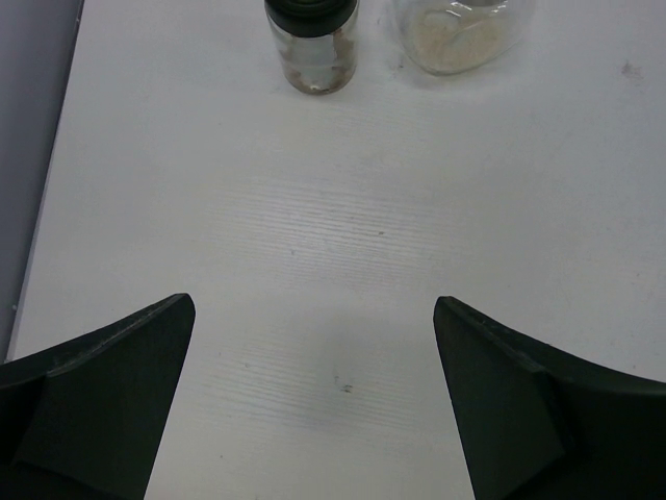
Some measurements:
the jar near (313, 30) ahead of fingertips along the gripper's axis: 18.9 centimeters
